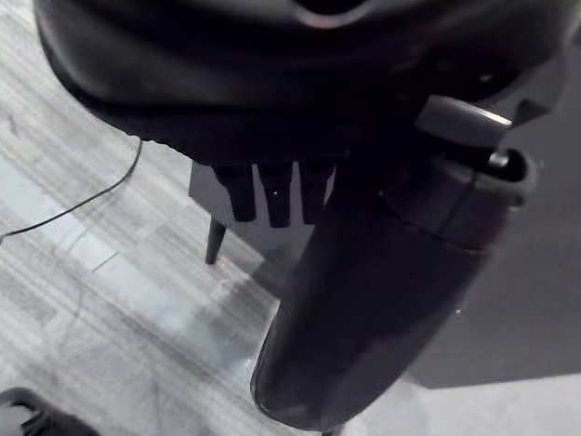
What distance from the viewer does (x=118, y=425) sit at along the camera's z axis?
47.4 cm

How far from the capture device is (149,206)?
683mm

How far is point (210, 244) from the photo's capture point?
651mm

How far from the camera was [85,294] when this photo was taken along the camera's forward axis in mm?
552

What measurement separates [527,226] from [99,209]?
0.736 meters

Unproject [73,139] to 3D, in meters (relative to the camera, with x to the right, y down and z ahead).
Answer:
(-0.506, -0.181, 0.692)

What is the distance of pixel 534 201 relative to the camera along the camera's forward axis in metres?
0.187

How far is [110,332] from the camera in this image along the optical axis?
1.760 ft

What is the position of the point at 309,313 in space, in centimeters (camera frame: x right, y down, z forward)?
(0.5, 2.7, 7.9)

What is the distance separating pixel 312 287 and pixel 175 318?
597 mm

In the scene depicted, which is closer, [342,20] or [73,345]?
[342,20]

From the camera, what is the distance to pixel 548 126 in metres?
0.162

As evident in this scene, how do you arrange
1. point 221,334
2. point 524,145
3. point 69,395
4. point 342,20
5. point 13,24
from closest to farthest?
point 342,20 → point 524,145 → point 69,395 → point 221,334 → point 13,24

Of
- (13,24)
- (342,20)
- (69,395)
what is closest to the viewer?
(342,20)

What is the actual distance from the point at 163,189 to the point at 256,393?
685 mm

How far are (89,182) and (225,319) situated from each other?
1.415 ft

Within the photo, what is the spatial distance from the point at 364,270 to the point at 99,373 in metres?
0.619

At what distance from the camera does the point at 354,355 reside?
7.9cm

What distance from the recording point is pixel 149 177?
28.37 inches

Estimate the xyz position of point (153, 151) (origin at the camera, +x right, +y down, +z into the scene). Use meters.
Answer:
(-0.356, -0.173, 0.762)

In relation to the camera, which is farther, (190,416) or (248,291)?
(248,291)

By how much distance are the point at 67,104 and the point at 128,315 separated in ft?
1.797
